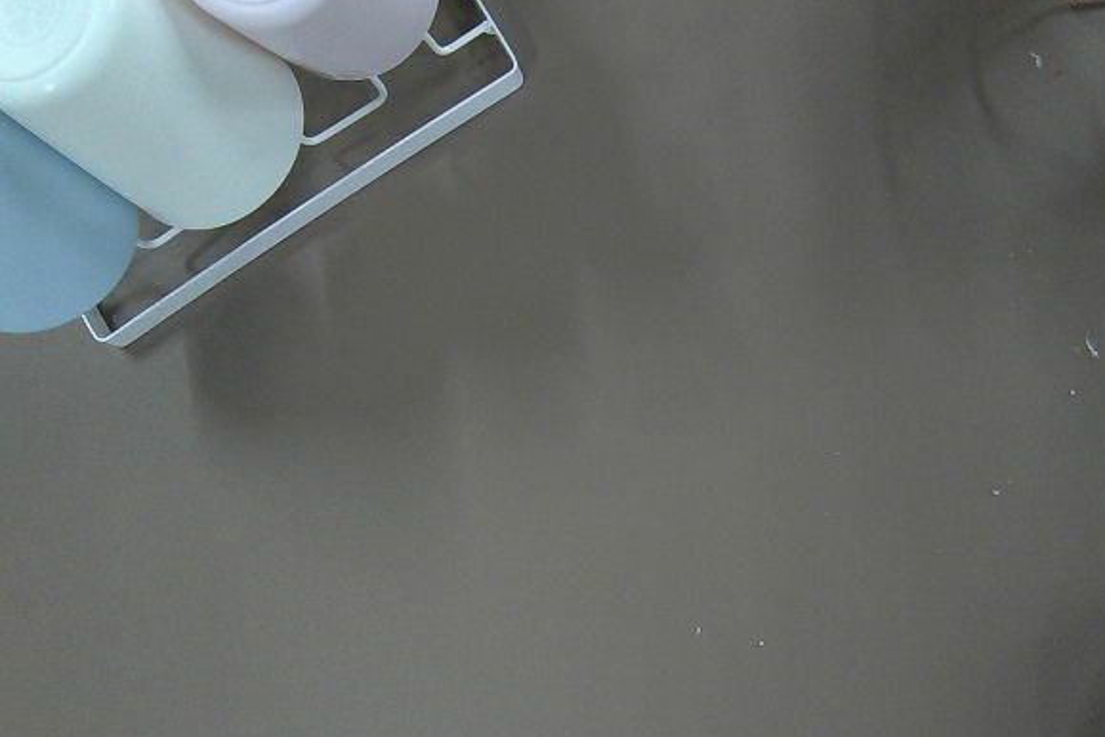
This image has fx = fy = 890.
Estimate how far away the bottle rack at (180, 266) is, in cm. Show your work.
Physical span ≈ 23.2 cm
Opposite edges: (112, 344), (491, 16)
Span in the image = √((491 - 112)² + (344 - 16)²) = 501 px
Depth = focal length × physical span / span in the image = 890 × 23.2 / 501 = 41.2 cm
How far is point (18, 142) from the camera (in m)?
0.27
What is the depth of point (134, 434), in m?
0.41
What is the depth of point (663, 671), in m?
0.38
